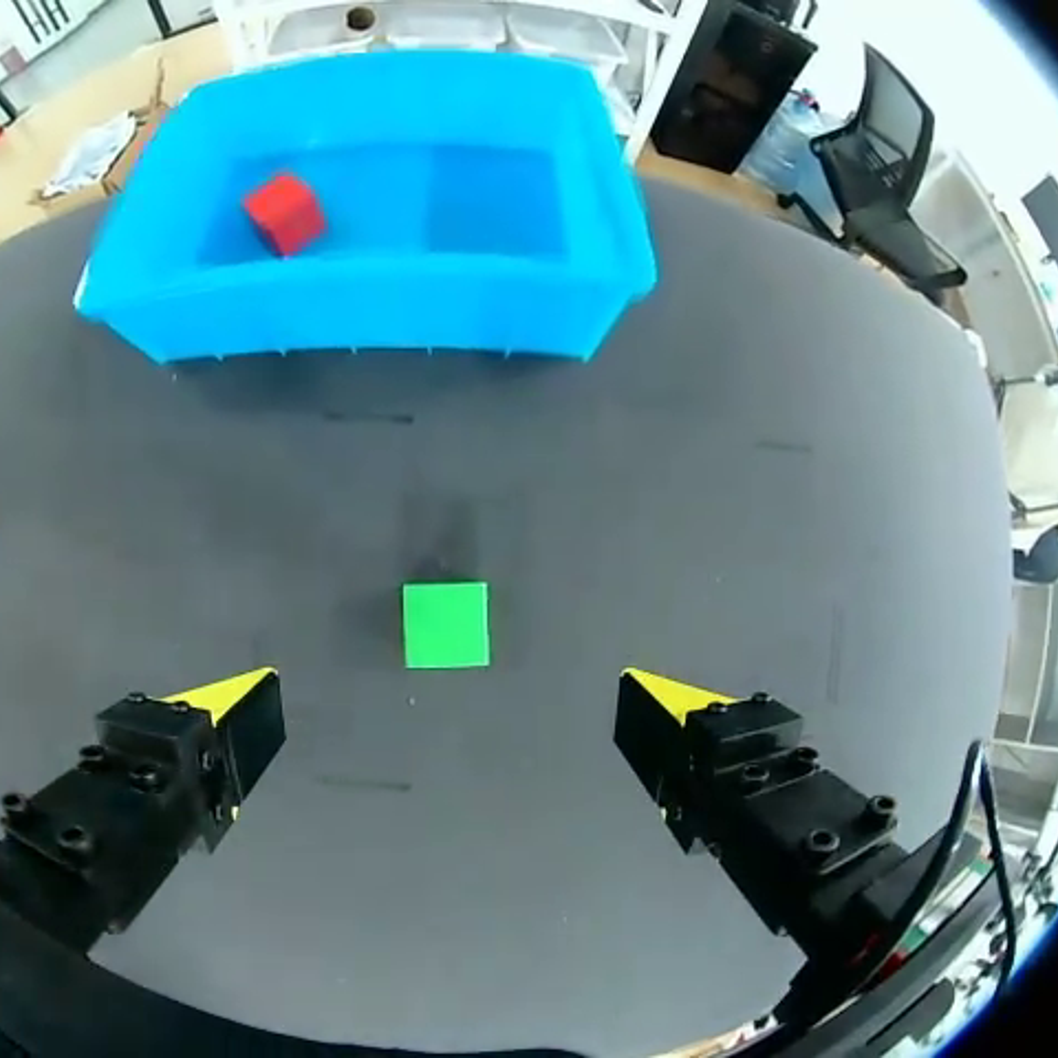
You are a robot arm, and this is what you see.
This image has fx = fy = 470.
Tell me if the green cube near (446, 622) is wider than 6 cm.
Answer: No
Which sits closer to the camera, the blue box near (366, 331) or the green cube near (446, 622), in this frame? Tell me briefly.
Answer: Pretty sure it's the green cube.
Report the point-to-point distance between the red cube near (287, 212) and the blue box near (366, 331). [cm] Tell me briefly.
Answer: Somewhere around 8 cm.
